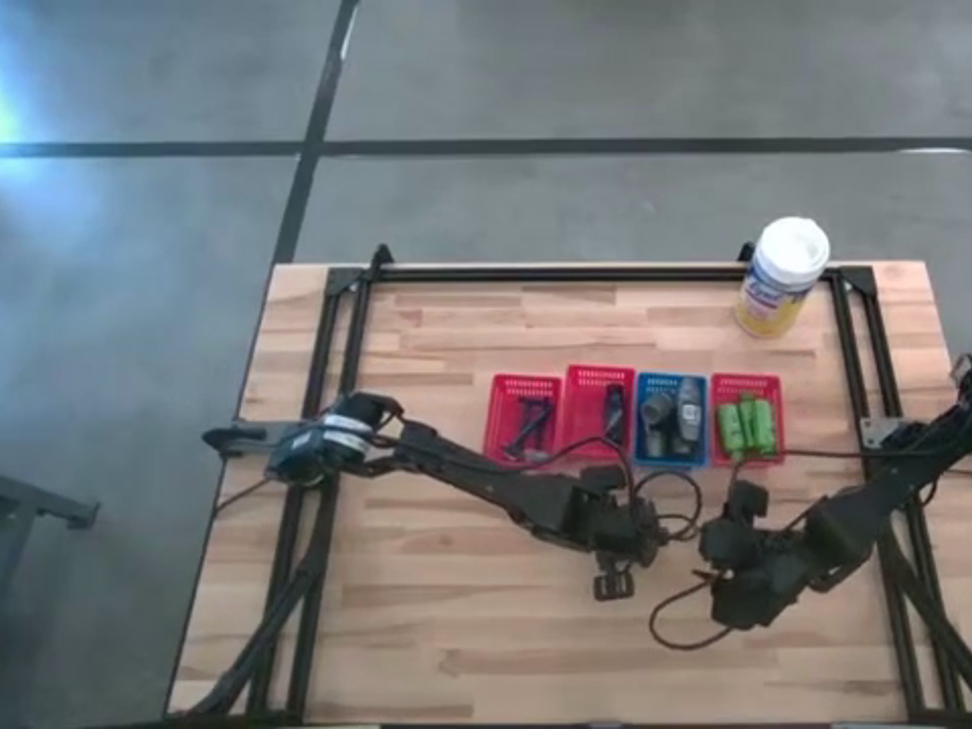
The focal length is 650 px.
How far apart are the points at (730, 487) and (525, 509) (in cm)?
30.1
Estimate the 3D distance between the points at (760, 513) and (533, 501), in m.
0.32
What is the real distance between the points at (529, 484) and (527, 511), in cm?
3.0
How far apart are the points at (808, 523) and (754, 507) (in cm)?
14.9
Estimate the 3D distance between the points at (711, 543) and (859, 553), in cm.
17.4
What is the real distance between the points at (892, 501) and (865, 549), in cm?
6.0
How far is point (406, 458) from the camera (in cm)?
68.2
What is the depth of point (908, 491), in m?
0.68
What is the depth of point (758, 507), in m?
0.87
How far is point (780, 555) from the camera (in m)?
0.74
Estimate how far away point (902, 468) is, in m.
0.68
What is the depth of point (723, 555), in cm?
79.4
